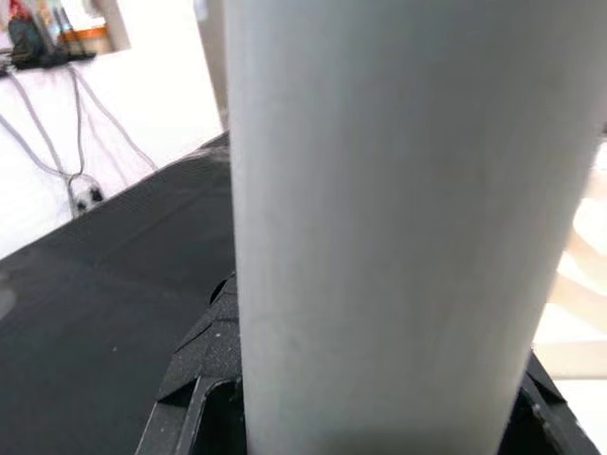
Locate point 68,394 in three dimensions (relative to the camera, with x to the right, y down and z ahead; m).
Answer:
(-0.181, 0.133, 0.287)

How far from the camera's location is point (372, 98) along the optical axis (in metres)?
0.041

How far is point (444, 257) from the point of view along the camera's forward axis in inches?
1.79

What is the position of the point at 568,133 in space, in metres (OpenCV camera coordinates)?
(0.029, -0.010, 0.042)

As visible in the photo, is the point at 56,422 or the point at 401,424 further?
the point at 56,422

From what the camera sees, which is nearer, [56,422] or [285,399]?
[285,399]

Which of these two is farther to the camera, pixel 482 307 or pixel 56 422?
pixel 56 422

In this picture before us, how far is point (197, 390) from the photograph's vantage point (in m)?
0.060

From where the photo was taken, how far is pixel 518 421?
0.064 meters

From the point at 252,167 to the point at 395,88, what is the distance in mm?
20

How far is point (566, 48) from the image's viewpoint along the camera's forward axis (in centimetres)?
3.9

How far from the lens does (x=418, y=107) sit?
0.132 feet

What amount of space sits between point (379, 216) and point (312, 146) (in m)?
0.011

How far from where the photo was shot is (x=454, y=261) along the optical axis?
0.149 feet

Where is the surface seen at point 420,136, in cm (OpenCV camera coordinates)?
(1.2, -0.9, 4.1)

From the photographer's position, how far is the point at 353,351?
52mm

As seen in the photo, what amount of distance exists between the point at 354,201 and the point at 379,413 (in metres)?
0.032

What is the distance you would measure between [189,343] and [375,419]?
3.5cm

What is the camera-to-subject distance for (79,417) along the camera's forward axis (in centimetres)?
27.1

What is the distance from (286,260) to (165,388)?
32mm
